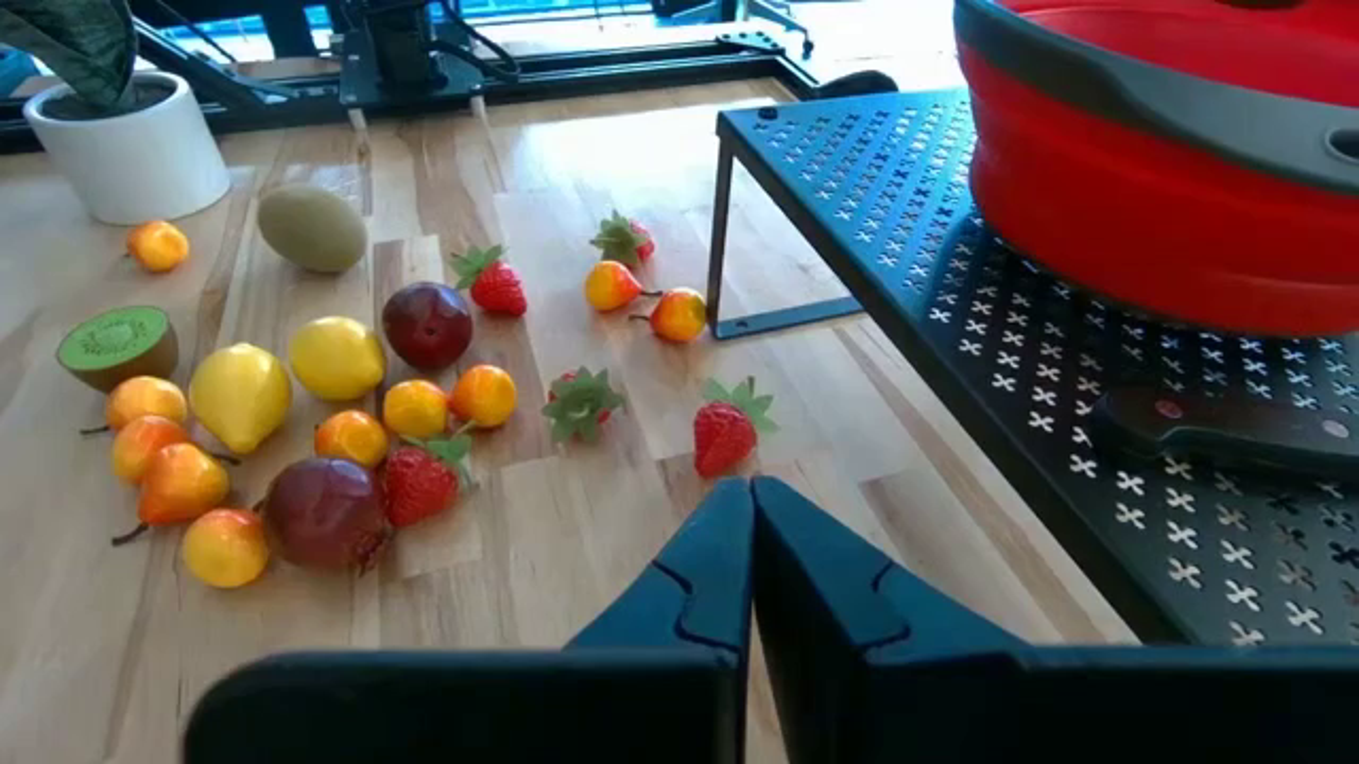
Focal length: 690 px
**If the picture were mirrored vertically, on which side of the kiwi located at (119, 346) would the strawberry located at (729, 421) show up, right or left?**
Right.

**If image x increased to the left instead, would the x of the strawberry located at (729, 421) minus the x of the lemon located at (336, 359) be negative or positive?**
Negative.

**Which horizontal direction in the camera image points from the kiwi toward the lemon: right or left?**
Right.

